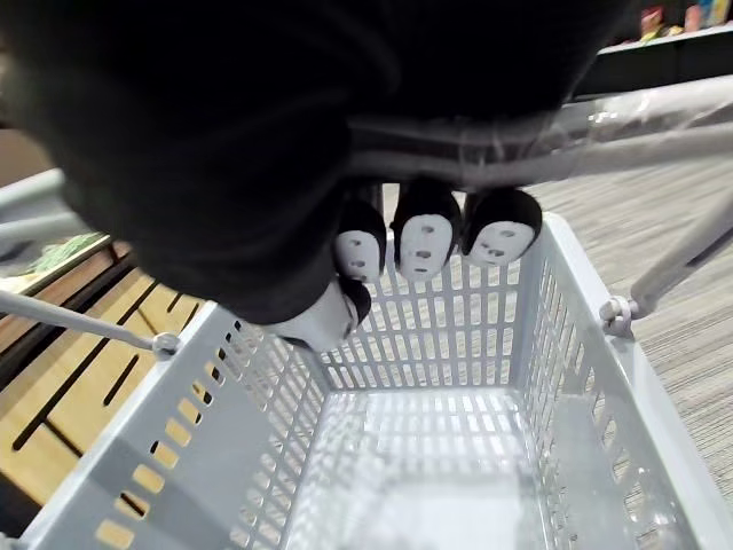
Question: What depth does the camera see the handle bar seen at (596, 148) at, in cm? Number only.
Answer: 6.1

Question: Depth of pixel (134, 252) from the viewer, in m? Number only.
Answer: 0.065

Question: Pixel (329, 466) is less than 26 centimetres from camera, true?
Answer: No

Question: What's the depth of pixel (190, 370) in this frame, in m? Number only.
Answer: 0.230

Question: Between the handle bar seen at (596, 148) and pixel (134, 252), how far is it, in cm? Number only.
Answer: 8.6

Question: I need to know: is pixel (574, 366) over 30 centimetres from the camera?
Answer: No

